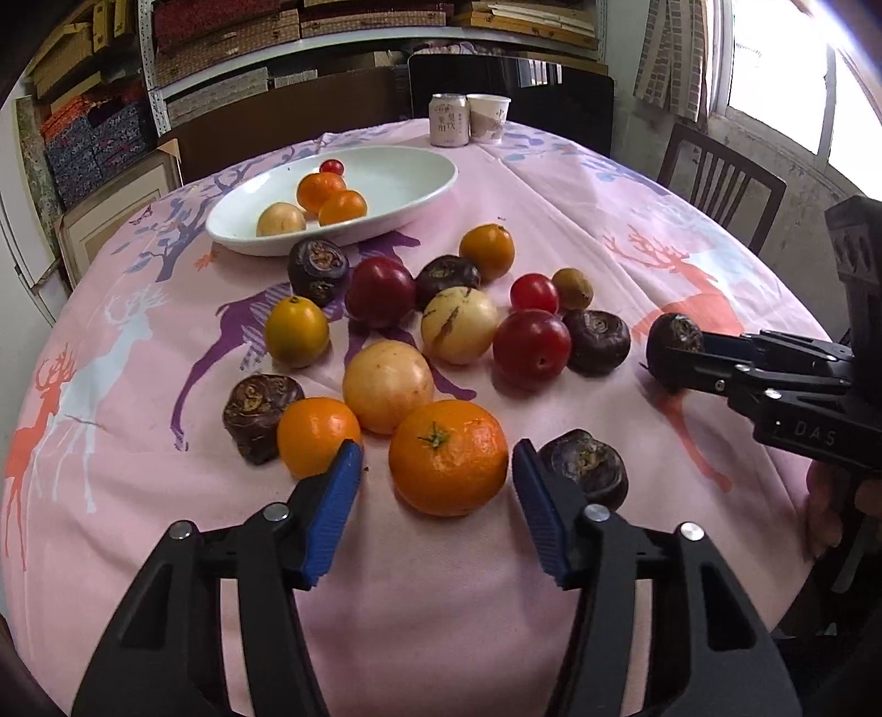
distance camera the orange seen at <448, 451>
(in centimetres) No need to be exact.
11 centimetres

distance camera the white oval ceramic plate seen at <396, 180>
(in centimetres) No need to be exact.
35 centimetres

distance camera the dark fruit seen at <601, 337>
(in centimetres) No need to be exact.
17 centimetres

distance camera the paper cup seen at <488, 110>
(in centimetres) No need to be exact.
43 centimetres

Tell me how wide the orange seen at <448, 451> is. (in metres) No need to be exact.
0.04 metres

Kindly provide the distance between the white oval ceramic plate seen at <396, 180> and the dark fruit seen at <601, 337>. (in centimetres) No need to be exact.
30 centimetres

